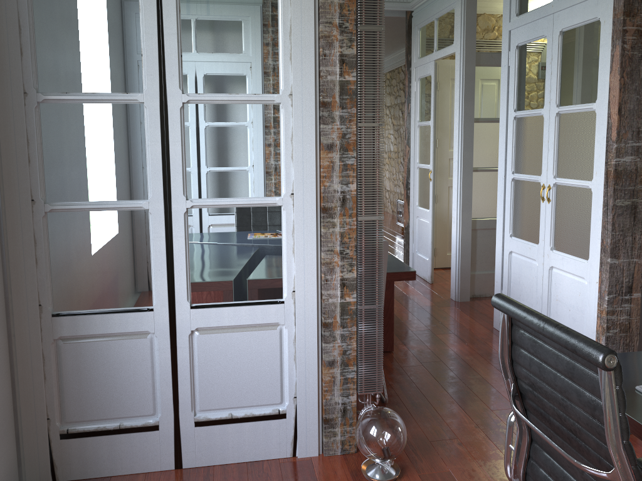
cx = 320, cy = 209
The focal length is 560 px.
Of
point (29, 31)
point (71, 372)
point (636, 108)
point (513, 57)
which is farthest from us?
point (513, 57)

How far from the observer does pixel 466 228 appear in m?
4.85

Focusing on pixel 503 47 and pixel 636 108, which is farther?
pixel 503 47

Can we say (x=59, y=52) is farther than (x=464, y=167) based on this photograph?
No

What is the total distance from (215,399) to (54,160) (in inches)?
47.6

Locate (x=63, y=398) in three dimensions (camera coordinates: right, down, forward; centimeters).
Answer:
(-108, 79, 231)

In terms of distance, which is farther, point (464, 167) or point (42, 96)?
point (464, 167)

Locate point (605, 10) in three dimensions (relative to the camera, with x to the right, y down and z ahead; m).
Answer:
(1.50, -1.05, 2.92)

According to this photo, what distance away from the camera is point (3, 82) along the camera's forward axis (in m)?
2.12

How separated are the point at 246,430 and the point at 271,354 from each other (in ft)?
1.17

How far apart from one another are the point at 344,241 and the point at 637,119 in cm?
142

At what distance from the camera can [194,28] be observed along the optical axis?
88.1 inches

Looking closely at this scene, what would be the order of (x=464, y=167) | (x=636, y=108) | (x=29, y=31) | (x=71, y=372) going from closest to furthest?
(x=29, y=31) → (x=71, y=372) → (x=636, y=108) → (x=464, y=167)

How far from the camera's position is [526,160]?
148 inches

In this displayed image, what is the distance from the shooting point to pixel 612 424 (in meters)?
1.05

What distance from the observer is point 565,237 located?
3345 millimetres

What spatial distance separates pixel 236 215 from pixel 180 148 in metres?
0.36

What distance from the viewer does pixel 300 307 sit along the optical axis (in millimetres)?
2422

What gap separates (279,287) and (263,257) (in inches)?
6.1

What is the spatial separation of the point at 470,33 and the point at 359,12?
8.84 ft

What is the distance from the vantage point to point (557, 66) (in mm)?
3357

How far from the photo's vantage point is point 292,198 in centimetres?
237

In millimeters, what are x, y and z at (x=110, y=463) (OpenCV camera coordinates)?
(-900, 1083, 2367)
